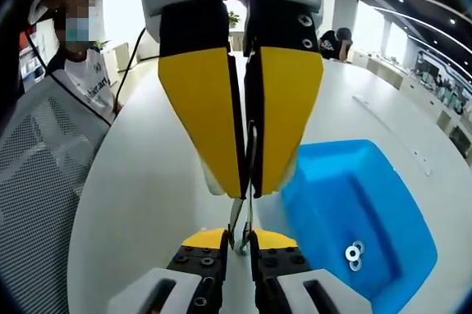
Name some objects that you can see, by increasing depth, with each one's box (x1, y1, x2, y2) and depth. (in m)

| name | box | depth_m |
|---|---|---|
| metal washer | [349, 258, 362, 271] | 0.108 |
| metal washer | [345, 245, 360, 262] | 0.117 |
| green potted plant | [228, 11, 240, 28] | 2.365 |

